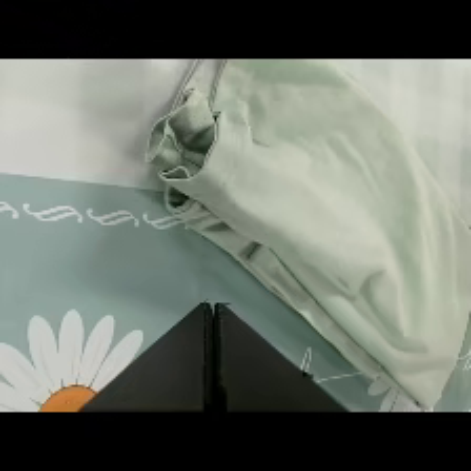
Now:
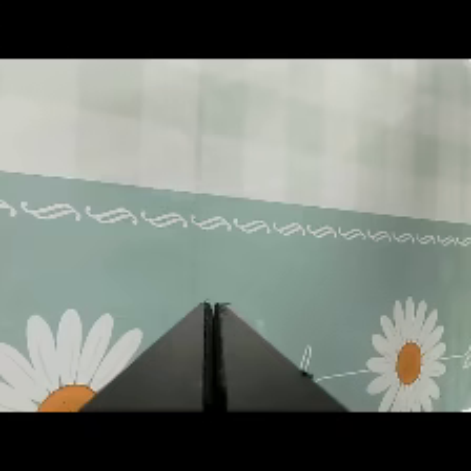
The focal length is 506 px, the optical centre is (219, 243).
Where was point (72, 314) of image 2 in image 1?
[74, 315]
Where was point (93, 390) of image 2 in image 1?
[94, 390]
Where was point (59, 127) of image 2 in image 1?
[62, 129]
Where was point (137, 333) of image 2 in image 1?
[138, 334]
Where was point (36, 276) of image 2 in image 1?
[39, 277]
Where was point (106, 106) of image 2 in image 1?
[108, 109]
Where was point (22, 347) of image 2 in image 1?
[23, 348]
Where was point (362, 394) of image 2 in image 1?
[361, 395]
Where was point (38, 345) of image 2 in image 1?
[40, 346]
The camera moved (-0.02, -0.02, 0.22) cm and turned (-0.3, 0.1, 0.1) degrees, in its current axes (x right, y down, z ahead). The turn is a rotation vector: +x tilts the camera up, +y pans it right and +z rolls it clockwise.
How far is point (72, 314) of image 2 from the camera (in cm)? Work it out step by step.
Same point in image 1: (74, 315)
Lens distortion: small
Corrected for the turn = (74, 315) rotated by (0.3, -0.1, -0.1) degrees = (73, 313)
Parallax in x = 73 - 72 = 1 px, too small to triangulate
Depth ≈ 27.2 cm
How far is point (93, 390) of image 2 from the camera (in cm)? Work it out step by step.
Same point in image 1: (94, 390)
Lens distortion: small
Corrected for the turn = (94, 390) rotated by (0.3, -0.1, -0.1) degrees = (94, 387)
Parallax in y = 387 - 390 = -3 px, too small to triangulate
Depth ≈ 28.0 cm
